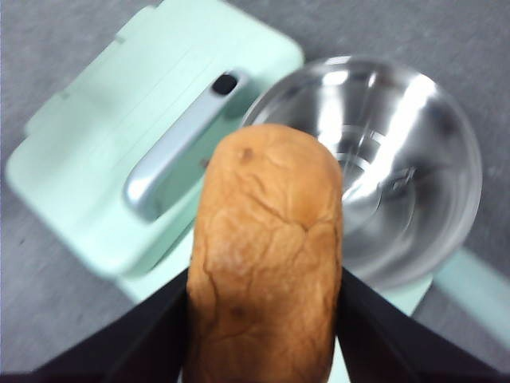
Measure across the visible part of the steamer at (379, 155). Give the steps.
Physical size ≈ 14.6 cm
Opposite edges: (312, 62), (449, 252)
Size in pixels = √((449 - 312)² + (252 - 62)²) = 234 px
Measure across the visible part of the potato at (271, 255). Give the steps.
Physical size ≈ 4.4 cm
Opposite edges: (192, 252), (341, 258)
Size in pixels = √((341 - 192)² + (258 - 252)²) = 149 px
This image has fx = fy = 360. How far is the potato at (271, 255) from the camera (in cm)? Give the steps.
Depth = focal length · physical size / size in pixels = 360 · 4.4 / 149 = 10.6 cm
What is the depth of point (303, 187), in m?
0.103
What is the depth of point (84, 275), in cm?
37.2
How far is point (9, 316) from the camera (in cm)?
36.7
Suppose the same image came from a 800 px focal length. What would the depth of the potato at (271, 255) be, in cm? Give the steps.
Depth = focal length · physical size / size in pixels = 800 · 4.4 / 149 = 23.6 cm
